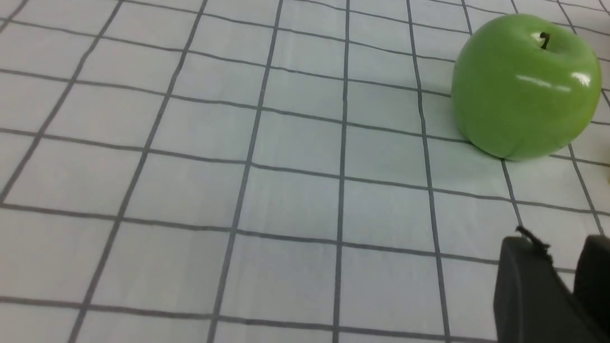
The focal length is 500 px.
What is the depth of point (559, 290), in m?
0.092
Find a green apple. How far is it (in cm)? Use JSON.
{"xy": [526, 70], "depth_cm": 25.4}
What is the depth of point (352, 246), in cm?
23.5
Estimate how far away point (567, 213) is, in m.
0.280
